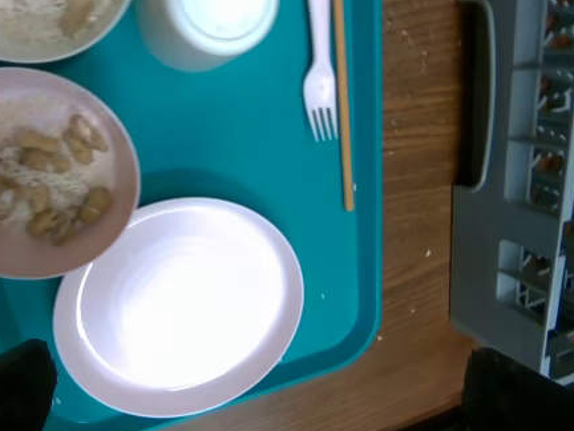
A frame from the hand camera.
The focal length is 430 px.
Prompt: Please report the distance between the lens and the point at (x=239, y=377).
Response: 36.7 cm

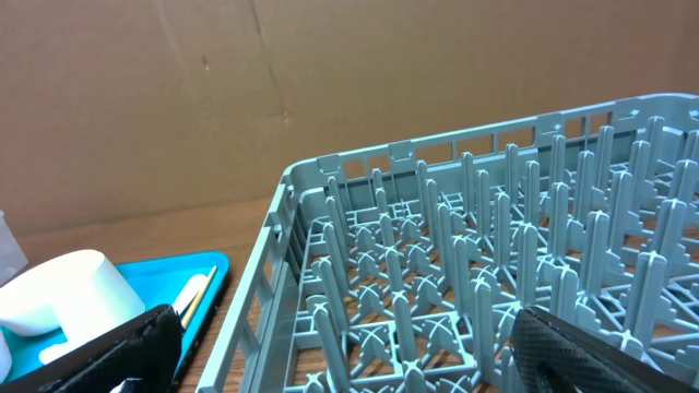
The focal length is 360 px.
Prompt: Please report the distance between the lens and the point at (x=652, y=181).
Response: 39.7 cm

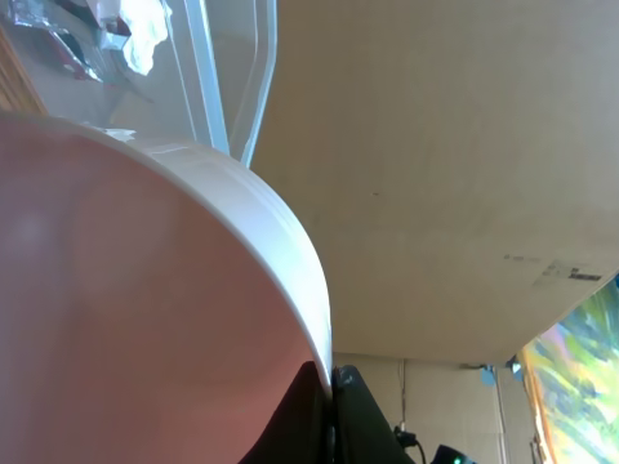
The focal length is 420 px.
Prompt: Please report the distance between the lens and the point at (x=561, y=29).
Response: 47.1 cm

